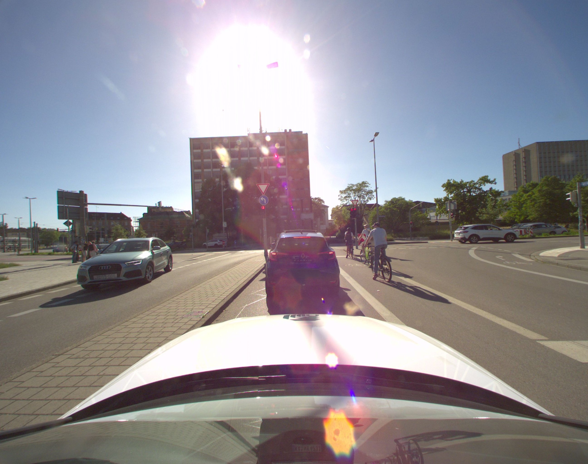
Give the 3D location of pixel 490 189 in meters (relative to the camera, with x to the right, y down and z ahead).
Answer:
(37.86, -7.97, 43.32)

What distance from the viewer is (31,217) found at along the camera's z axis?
57.9m

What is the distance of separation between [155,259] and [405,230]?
187 ft

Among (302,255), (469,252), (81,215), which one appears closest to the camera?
(302,255)

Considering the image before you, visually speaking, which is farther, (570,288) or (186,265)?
(186,265)

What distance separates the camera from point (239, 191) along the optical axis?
50.5 metres

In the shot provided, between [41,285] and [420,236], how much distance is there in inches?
1897

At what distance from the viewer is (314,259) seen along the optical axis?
502cm

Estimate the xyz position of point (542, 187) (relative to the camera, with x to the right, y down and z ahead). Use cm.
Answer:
(5291, -930, 4755)

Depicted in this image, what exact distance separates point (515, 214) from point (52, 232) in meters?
108

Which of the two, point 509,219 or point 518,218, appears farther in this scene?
point 509,219

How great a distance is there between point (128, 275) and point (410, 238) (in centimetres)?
4305

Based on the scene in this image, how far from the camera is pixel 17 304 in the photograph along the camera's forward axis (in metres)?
5.78

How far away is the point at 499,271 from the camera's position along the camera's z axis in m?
7.83

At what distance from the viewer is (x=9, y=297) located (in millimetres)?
6461

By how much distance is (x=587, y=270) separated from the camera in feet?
24.5

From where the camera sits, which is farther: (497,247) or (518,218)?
(518,218)

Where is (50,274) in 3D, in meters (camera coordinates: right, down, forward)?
(-13.50, 2.33, 11.98)

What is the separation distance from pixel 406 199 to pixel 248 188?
122ft

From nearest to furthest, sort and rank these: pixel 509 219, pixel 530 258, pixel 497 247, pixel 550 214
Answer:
pixel 530 258
pixel 497 247
pixel 550 214
pixel 509 219

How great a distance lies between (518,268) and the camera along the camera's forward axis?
8115 millimetres

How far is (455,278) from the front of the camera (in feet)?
22.6

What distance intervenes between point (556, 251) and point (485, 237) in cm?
779
